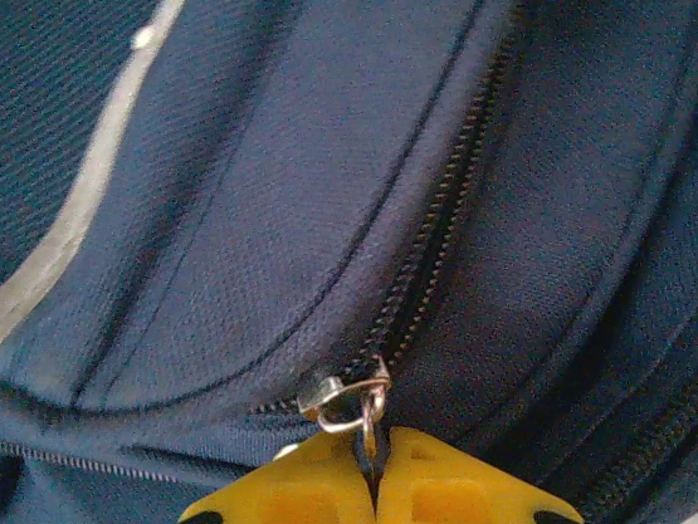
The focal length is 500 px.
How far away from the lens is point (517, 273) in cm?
9.7

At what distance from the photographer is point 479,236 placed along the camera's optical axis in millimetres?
98

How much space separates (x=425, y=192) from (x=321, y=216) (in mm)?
16

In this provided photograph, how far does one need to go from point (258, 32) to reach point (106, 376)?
0.182 feet

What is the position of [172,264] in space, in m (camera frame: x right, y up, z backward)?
(-0.026, 0.000, -0.073)

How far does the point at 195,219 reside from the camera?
74 mm

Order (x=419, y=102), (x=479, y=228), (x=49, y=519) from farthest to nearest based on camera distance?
(x=49, y=519) → (x=479, y=228) → (x=419, y=102)

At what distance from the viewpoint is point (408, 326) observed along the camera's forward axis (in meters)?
0.088

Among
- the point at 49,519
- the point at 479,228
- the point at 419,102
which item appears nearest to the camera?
the point at 419,102

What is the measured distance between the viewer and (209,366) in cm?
7.0

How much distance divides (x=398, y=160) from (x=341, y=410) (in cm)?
4.0

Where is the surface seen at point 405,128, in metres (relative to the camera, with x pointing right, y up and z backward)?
(0.008, 0.019, -0.070)

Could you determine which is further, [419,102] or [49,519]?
[49,519]

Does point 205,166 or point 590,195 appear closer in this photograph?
point 205,166

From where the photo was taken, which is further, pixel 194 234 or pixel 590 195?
pixel 590 195

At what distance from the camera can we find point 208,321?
2.79 inches

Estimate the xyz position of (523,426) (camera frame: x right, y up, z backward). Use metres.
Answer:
(0.037, -0.035, -0.102)

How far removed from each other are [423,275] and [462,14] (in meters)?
0.042

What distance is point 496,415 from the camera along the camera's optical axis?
0.325 ft

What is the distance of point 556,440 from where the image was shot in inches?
3.93

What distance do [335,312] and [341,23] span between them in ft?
0.135

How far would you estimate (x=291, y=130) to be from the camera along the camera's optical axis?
7.3cm

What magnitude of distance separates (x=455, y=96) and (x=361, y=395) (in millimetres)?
47
